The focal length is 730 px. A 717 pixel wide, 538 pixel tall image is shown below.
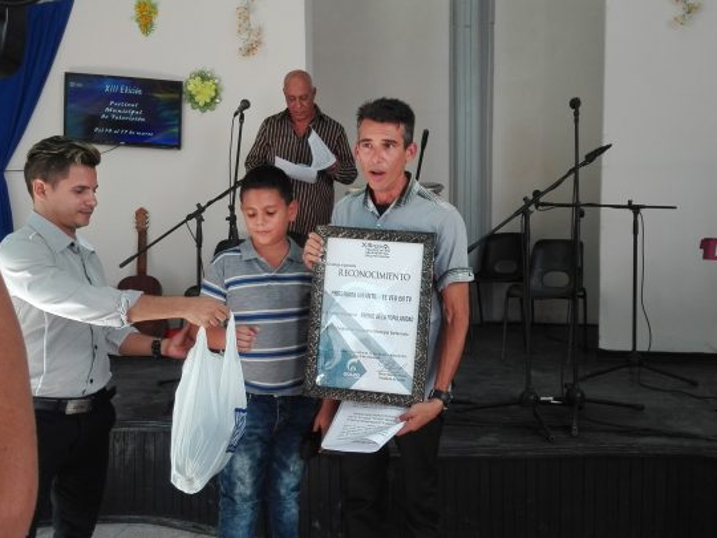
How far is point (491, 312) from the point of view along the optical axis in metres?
6.44

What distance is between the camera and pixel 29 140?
549cm

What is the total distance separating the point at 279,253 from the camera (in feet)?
7.21

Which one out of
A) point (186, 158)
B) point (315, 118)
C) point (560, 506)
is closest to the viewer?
point (560, 506)

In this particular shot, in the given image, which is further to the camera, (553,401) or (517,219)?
(517,219)

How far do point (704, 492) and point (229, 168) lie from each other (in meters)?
3.66

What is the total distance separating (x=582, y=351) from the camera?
17.3 feet

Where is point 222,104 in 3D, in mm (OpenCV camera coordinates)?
(-986, -1196, 5366)

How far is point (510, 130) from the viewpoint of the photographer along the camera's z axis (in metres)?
6.45

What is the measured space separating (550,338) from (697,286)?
4.17ft

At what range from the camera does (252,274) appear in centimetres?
215

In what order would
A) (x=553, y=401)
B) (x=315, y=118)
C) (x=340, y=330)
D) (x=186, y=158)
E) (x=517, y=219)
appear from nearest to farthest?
(x=340, y=330), (x=553, y=401), (x=315, y=118), (x=186, y=158), (x=517, y=219)

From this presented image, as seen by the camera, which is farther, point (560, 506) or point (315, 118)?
point (315, 118)

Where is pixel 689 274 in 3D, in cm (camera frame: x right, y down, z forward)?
(228, 4, 493)

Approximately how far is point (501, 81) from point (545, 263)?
6.25ft

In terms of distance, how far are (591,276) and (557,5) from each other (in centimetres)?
237

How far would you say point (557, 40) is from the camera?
20.6 feet

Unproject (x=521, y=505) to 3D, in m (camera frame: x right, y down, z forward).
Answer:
(0.67, 0.97, 2.98)

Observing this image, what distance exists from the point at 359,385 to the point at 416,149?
71 cm

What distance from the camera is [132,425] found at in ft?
11.2

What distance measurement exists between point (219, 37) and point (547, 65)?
2.84 m

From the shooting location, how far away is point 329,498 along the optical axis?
3.09 metres

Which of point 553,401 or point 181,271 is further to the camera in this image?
point 181,271
